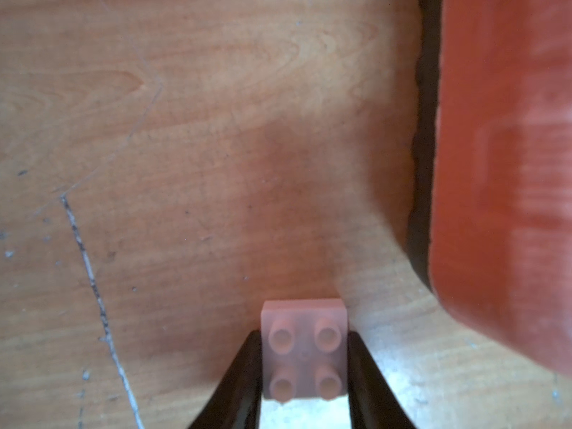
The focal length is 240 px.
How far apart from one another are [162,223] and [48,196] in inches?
1.67

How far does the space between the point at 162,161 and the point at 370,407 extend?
0.099m

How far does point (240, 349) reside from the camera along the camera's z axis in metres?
0.087

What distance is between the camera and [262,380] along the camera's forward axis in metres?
0.087

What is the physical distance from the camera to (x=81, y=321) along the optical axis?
0.098 metres

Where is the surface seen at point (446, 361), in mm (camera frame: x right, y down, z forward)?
(65, 55, 93)

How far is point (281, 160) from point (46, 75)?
90 mm

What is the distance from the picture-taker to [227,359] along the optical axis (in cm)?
9.7

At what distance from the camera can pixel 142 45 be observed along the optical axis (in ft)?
0.298

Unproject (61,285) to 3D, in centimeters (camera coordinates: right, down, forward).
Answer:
(-8.4, 2.5, 9.8)

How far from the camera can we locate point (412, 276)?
9.2cm

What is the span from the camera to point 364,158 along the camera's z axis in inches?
3.54

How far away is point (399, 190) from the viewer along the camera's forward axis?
0.090 meters

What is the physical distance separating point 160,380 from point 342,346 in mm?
71

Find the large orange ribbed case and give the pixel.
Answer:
[536,186]
